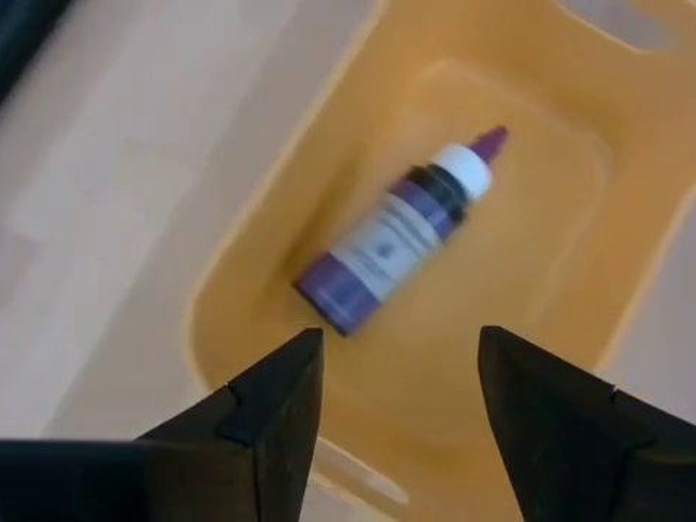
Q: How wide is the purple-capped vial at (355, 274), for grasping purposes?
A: 3.1 cm
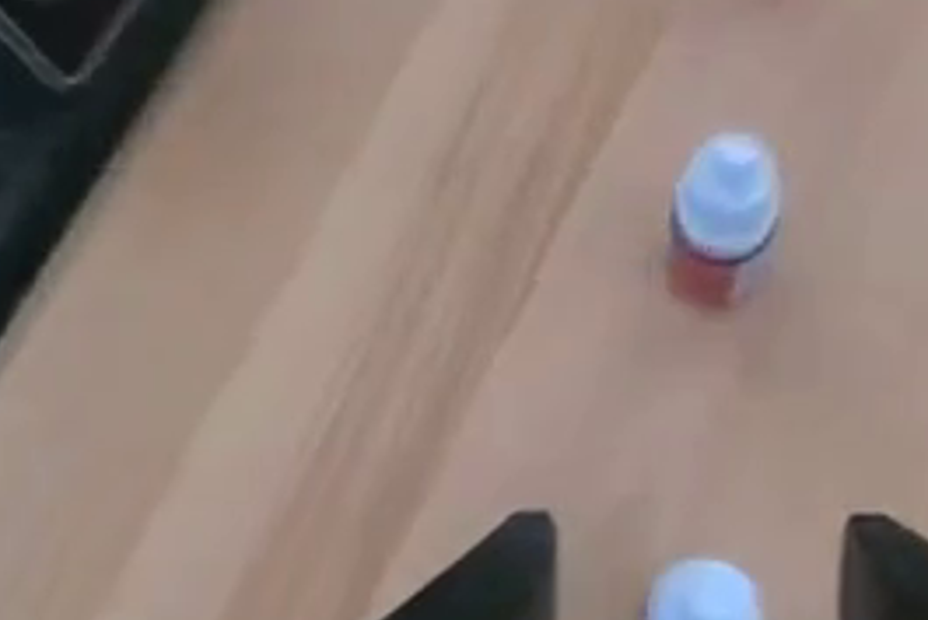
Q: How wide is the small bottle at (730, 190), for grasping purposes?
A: 1.7 cm
